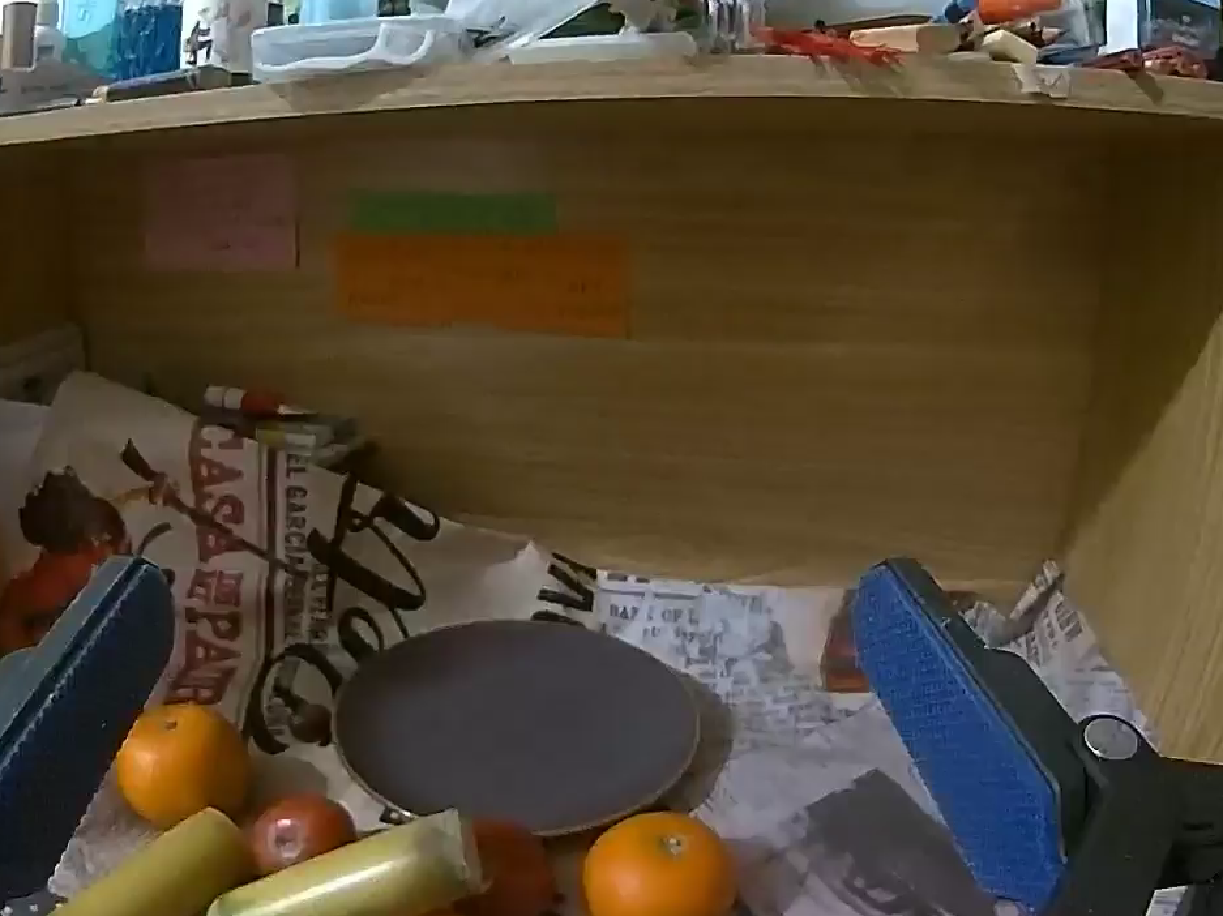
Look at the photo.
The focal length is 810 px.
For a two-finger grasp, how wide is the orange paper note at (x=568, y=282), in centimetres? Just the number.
5.9

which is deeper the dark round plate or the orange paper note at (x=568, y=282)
orange paper note

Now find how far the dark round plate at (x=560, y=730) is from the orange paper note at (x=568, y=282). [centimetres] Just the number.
27.5

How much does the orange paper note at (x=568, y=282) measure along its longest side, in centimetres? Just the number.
20.4

